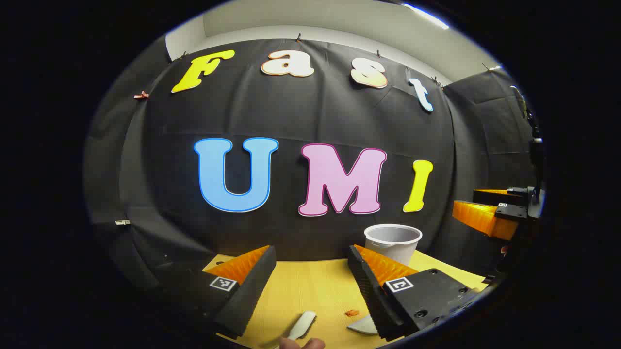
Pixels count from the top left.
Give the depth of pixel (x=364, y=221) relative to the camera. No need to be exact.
21 inches
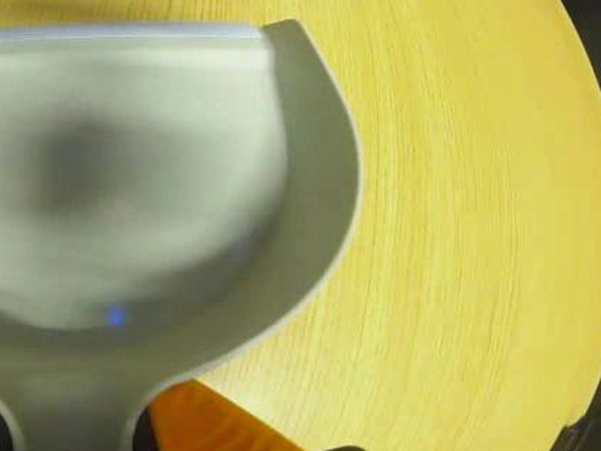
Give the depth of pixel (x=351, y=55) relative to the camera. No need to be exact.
9 inches
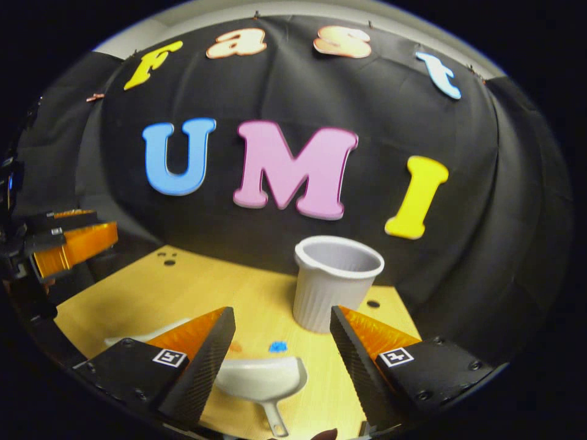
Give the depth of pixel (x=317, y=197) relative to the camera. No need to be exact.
23 inches
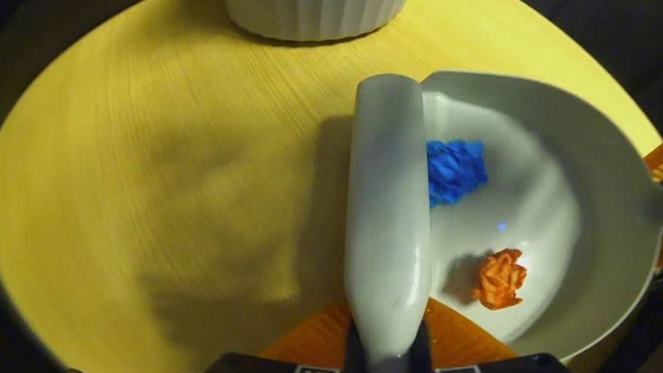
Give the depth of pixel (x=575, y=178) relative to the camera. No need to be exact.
6 inches
